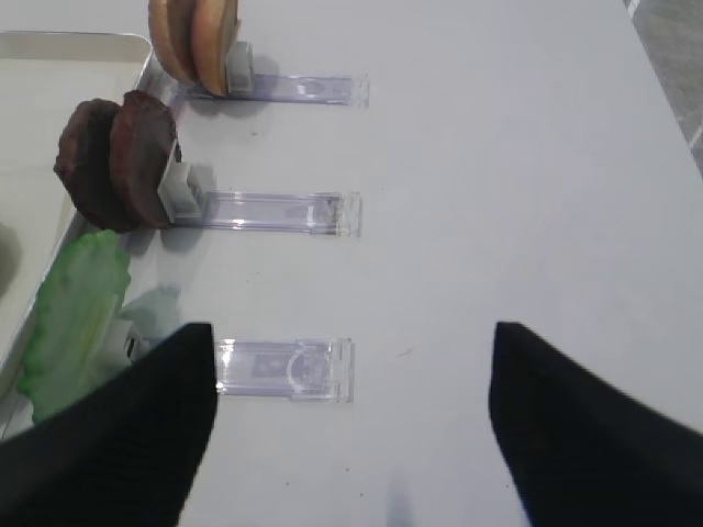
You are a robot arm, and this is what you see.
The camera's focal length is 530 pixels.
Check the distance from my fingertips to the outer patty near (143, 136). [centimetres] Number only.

27.7

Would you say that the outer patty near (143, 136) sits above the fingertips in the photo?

yes

